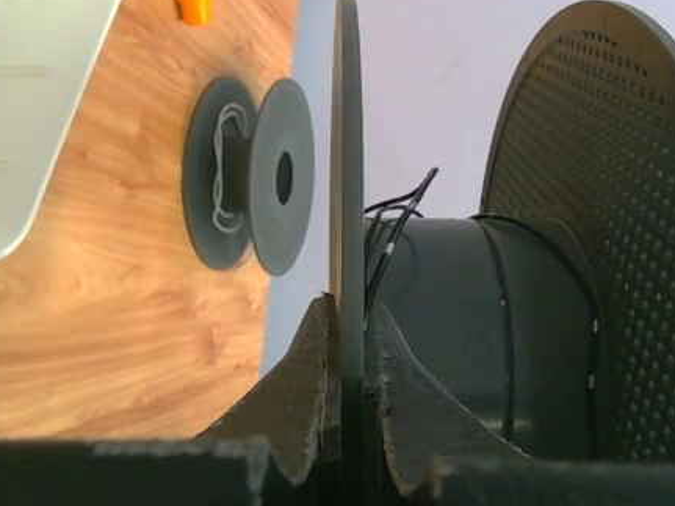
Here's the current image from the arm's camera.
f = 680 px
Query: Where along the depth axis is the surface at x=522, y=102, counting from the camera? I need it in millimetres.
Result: About 218mm.
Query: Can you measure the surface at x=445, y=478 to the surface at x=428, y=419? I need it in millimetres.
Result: About 50mm.
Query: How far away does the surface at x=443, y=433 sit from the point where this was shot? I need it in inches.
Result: About 3.2in.
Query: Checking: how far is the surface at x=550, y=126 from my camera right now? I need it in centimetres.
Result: About 19.7cm.
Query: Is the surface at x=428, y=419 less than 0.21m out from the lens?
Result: Yes.
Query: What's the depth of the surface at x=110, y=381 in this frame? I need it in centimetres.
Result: About 52.9cm.
